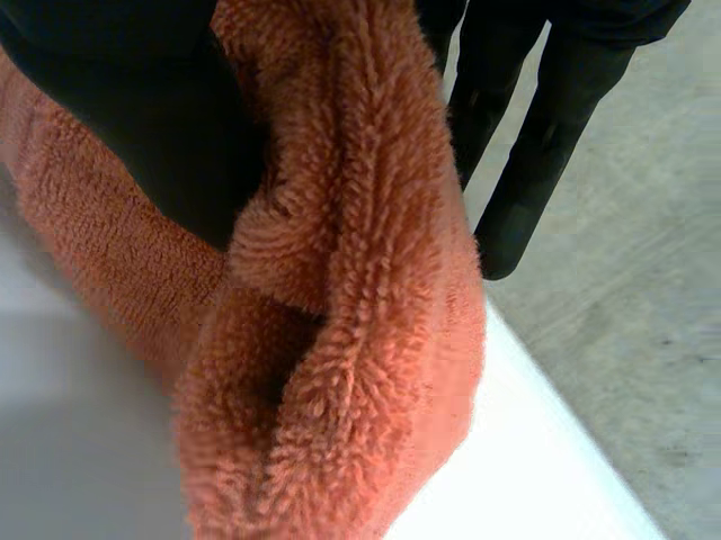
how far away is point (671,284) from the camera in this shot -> Approximately 57.7 centimetres.
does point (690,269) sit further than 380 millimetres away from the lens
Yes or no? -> Yes
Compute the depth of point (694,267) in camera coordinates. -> It's about 56.8 centimetres away.
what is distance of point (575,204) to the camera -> Roughly 66.4 centimetres.
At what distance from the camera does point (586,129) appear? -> I'd say 67.5 centimetres.
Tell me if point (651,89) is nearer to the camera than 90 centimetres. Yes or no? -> Yes
